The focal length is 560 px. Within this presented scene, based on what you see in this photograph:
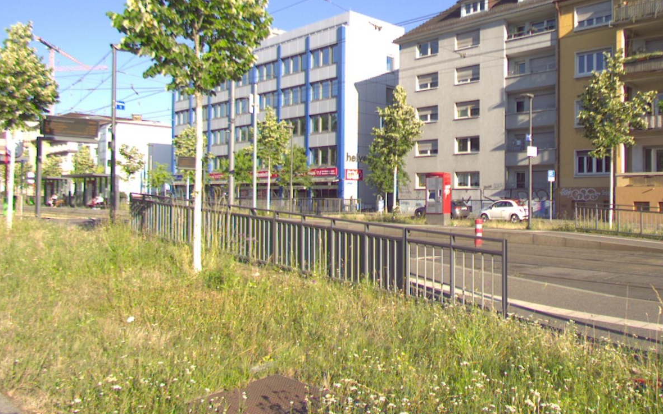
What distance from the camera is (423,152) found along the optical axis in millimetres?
47302

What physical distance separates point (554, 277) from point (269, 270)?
488 centimetres

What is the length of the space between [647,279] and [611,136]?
10.2 metres

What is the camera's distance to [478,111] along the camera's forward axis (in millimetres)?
47666

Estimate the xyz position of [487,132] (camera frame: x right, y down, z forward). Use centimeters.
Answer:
(1204, -558, 4179)

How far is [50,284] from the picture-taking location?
28.7 ft

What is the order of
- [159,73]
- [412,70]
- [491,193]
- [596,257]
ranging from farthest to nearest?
[412,70]
[491,193]
[596,257]
[159,73]

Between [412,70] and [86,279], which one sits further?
[412,70]

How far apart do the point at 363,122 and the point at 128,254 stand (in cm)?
4772

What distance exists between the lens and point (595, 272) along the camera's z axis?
9990 millimetres

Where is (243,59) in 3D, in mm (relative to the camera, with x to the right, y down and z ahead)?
(-1317, -2190, 8691)

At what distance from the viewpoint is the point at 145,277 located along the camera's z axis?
28.2 ft

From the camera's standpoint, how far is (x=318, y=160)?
2269 inches

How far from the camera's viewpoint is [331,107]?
183 feet

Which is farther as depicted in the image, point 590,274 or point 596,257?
point 596,257

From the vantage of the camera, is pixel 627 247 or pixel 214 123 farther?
pixel 214 123

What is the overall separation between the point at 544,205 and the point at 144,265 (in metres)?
34.2

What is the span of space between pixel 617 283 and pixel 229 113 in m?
65.2

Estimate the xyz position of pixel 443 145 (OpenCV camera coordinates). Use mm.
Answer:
(9199, -4915, 45109)

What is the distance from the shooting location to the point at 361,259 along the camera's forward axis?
7503 mm

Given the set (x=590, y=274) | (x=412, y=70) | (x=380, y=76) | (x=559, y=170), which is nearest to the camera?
(x=590, y=274)

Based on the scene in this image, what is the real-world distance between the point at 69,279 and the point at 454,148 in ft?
126

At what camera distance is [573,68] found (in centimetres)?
3644
